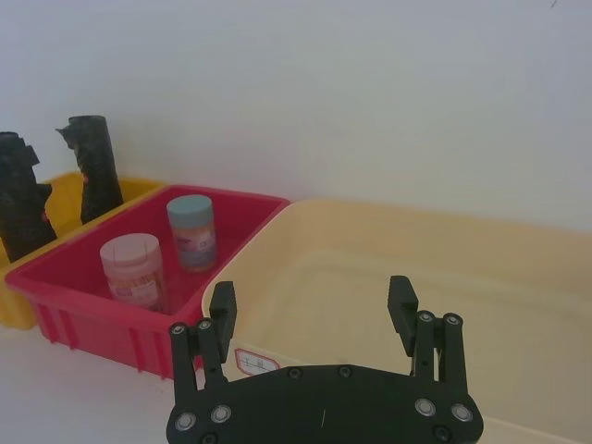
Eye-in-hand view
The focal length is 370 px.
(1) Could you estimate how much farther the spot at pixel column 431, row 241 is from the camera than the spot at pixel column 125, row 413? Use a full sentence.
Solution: The range offset of the spot at pixel column 431, row 241 beyond the spot at pixel column 125, row 413 is 130 millimeters.
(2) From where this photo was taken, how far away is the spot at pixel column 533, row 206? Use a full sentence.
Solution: The spot at pixel column 533, row 206 sits 375 millimeters from the camera.
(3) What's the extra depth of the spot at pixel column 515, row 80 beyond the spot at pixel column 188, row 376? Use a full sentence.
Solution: Relative to the spot at pixel column 188, row 376, the spot at pixel column 515, row 80 is further back by 206 millimeters.
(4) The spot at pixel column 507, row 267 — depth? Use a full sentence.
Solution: The spot at pixel column 507, row 267 has a depth from the camera of 387 millimeters.
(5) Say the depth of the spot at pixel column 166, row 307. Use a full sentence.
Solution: Relative to the camera, the spot at pixel column 166, row 307 sits at a depth of 362 millimeters.
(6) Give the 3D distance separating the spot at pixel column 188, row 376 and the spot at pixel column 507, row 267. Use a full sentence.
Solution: The segment joining the spot at pixel column 188, row 376 and the spot at pixel column 507, row 267 has a length of 372 millimeters.
